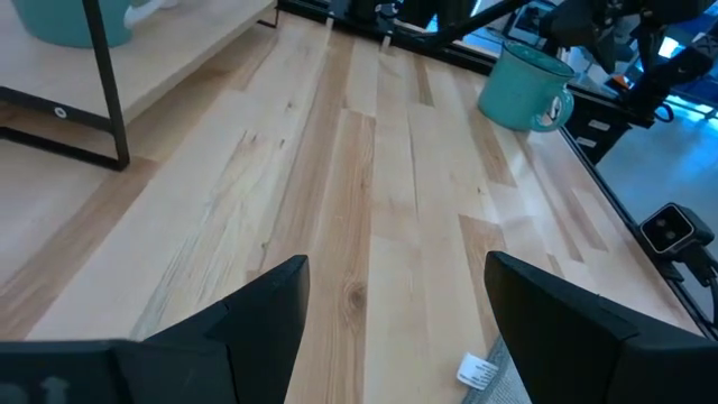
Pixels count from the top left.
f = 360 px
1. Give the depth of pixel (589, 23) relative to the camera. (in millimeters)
412 mm.
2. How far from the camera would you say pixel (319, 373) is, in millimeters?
209 mm.
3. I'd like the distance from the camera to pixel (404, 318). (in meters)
0.253 m.
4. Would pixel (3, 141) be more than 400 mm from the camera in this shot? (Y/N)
N.
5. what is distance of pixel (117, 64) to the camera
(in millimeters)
292 mm.
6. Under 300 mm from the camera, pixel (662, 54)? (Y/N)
N.
